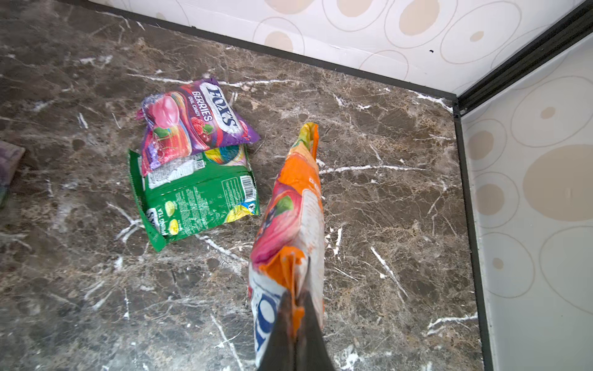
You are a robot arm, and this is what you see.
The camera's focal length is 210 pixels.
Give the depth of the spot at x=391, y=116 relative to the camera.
The estimated depth of the spot at x=391, y=116 from the camera is 396 millimetres.
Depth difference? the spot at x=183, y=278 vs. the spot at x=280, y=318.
Measured from the camera, the spot at x=183, y=278 sits behind the spot at x=280, y=318 by 195 millimetres.
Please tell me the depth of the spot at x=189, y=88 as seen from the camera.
The spot at x=189, y=88 lies at roughly 302 millimetres from the camera.
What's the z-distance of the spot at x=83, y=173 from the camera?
The spot at x=83, y=173 appears at a camera distance of 282 millimetres.
